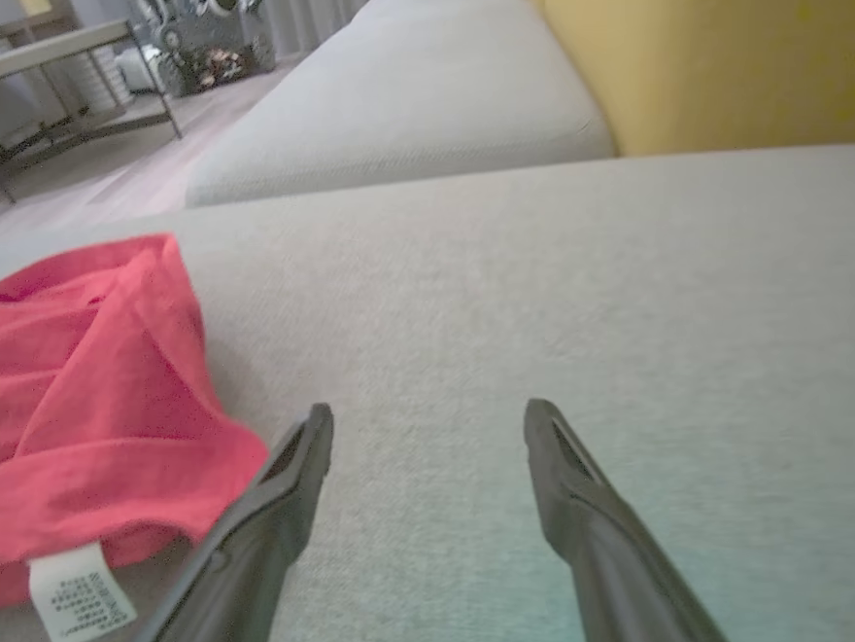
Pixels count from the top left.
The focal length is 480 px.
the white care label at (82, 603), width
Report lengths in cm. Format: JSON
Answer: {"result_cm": 2.4}
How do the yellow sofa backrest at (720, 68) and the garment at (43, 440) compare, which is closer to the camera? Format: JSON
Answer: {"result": "garment"}
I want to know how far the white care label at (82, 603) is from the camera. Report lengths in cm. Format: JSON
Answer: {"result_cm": 15.2}
